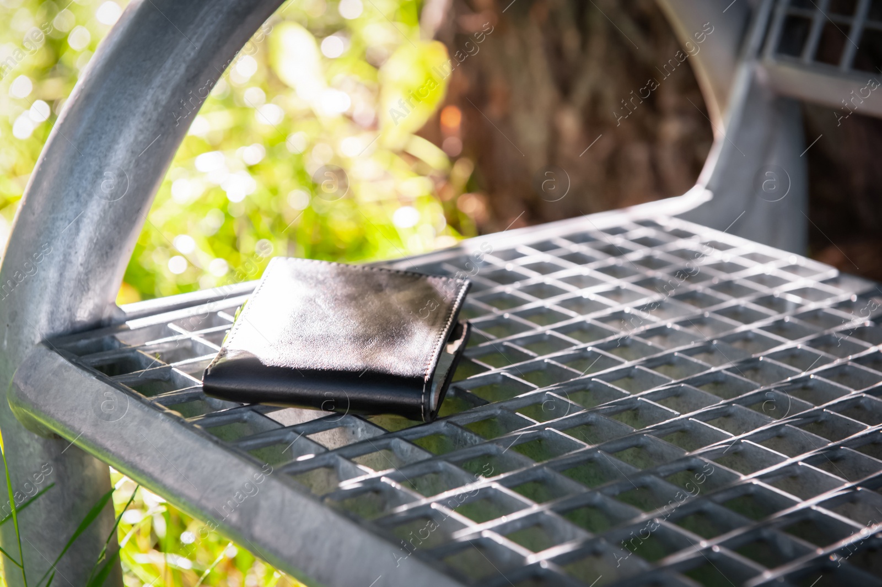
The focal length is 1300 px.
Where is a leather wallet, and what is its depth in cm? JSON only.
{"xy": [342, 339], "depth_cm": 57.9}
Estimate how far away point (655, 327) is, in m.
0.681
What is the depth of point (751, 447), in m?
0.552
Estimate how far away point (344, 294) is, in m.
0.617
